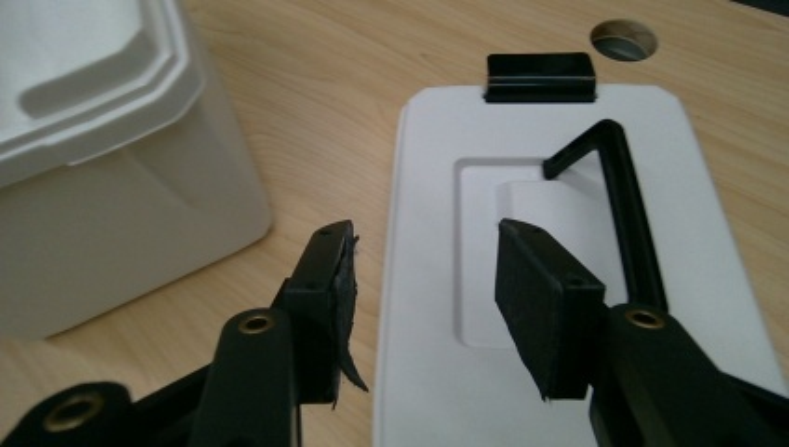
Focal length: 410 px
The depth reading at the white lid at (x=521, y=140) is 24.6 centimetres.
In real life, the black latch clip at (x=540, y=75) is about 6.5 centimetres long.
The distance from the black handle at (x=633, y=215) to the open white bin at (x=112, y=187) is 20.6 centimetres.
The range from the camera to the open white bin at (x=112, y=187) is 16.7 centimetres.
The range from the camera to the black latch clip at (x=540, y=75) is 25.1 centimetres.
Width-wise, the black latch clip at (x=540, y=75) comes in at 3.0 centimetres.
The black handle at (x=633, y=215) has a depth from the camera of 14.6 centimetres.
